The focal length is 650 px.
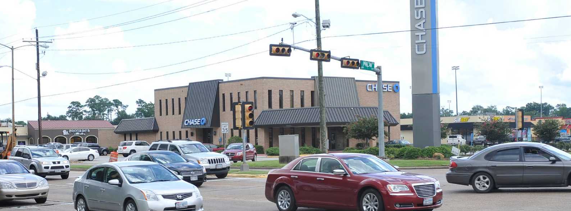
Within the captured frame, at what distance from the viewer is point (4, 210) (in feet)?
61.0

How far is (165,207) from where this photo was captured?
13.9 meters

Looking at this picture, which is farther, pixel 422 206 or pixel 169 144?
pixel 169 144

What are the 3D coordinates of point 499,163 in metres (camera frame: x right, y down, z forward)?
(6.03, 1.63, 18.54)

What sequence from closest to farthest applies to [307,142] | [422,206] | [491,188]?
[422,206] → [491,188] → [307,142]

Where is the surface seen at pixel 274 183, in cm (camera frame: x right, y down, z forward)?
(-27, 190, 1585)

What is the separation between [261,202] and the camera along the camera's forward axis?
18.5 meters

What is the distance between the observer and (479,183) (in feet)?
61.8

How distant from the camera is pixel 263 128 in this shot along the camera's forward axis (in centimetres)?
6702

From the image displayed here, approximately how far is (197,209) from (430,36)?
100 feet

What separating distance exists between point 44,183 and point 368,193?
11172 mm

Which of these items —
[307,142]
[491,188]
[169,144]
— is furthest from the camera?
[307,142]

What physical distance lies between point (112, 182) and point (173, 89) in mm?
64374

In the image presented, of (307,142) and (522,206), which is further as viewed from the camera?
(307,142)

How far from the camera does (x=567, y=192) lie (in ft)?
59.4

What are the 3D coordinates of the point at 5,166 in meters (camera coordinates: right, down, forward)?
(-9.11, 2.00, 20.99)

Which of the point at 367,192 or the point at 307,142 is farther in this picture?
the point at 307,142

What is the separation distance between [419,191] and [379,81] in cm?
1612

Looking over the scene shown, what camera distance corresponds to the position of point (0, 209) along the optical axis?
62.2ft

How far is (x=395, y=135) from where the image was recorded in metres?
71.7

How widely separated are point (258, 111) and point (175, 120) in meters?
14.1

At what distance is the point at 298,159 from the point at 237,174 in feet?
54.2

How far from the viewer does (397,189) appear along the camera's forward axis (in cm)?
1346
